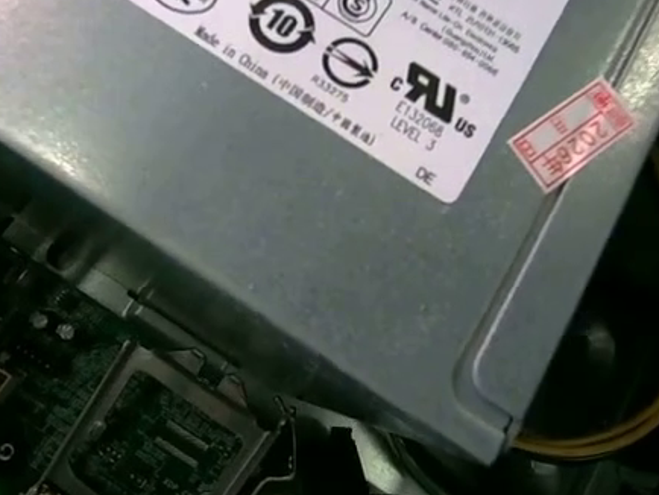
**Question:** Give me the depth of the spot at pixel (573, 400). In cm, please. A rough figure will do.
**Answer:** 23 cm

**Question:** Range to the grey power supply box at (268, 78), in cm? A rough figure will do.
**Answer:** 6 cm

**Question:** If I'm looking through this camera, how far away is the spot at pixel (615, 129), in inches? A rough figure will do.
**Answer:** 3 in

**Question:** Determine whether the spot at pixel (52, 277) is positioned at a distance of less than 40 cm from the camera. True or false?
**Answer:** true

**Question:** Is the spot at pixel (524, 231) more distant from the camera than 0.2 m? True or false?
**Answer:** false

